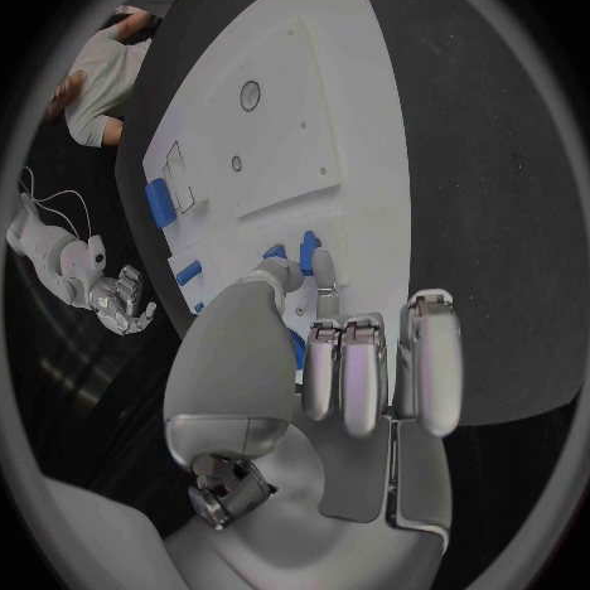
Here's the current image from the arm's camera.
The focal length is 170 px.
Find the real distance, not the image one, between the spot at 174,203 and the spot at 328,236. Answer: About 20.7 cm
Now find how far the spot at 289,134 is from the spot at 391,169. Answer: About 7.9 cm
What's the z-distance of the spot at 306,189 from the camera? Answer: About 12.3 cm
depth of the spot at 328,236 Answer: About 13.3 cm
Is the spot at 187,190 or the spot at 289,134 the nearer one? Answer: The spot at 289,134
